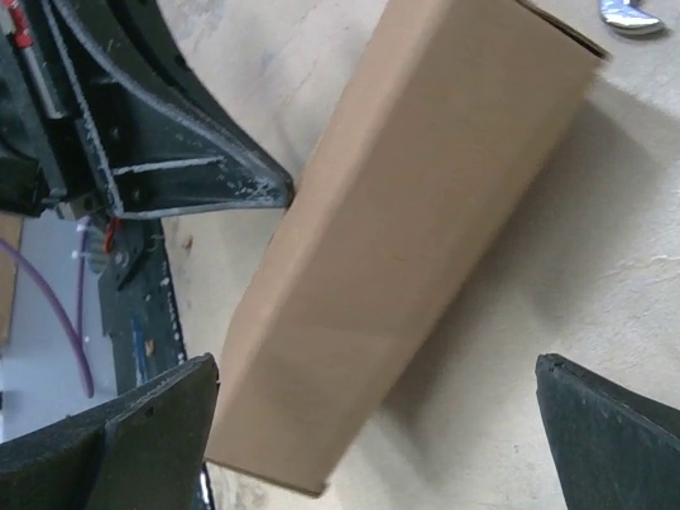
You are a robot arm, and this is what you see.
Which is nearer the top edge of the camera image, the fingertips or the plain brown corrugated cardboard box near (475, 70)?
The plain brown corrugated cardboard box near (475, 70) is closer to the top edge than the fingertips.
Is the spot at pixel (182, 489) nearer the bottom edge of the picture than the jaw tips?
Yes.
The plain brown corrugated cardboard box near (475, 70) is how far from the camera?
0.160 meters.
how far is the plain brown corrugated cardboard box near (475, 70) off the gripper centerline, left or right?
Around 0.029 meters right.
